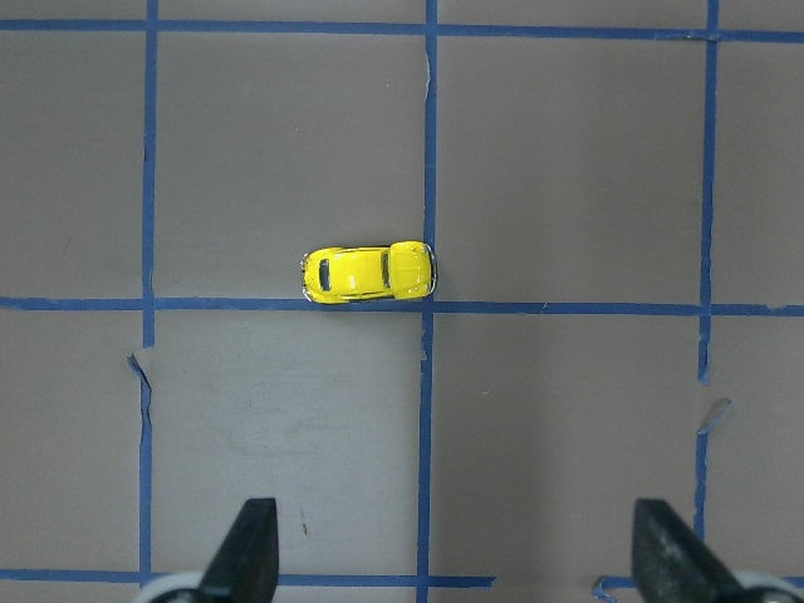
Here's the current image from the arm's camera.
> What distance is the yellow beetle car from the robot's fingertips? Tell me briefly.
Roughly 32.1 centimetres.
